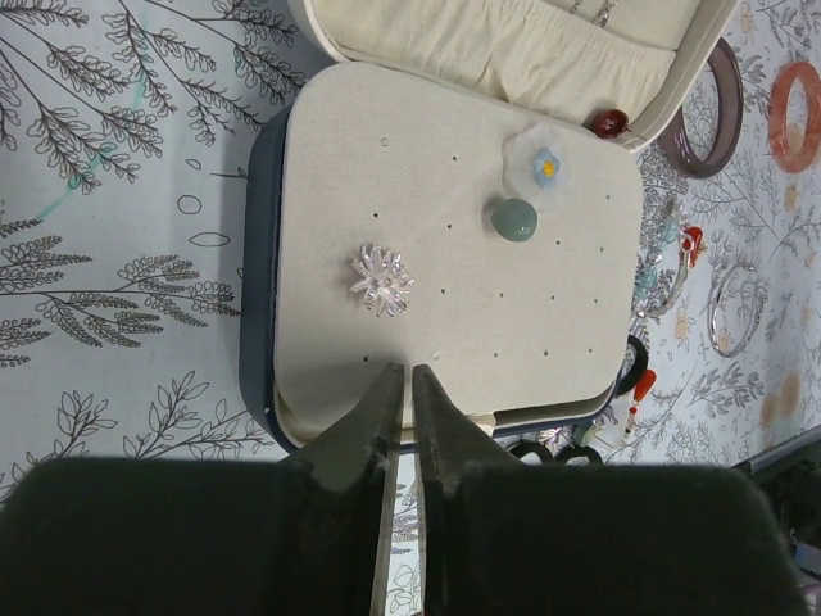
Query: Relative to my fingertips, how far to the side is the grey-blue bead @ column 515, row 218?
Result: right 3.6 centimeters
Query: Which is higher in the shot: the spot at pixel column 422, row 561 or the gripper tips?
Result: the gripper tips
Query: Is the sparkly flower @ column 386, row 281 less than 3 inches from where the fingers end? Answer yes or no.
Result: yes
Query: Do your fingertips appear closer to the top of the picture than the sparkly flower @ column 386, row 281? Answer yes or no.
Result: no
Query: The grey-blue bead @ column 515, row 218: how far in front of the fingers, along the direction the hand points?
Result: 4.2 centimeters
